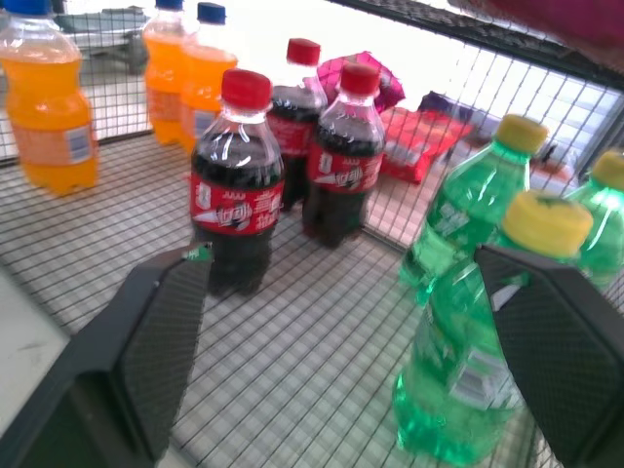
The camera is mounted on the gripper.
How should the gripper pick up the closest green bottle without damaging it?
Close gently around its middle and lift it upright, since squeezing too hard could dent the plastic.
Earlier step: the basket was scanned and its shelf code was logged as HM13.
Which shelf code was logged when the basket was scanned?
The shelf code logged was HM13.
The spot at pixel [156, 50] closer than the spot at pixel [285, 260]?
no
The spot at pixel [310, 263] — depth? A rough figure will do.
approx. 35 centimetres
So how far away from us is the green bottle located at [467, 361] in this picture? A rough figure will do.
approx. 18 centimetres
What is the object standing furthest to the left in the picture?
It's a plastic bottle of orange drink with a blue cap.
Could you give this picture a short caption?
Soft drinks in a wire mesh basket
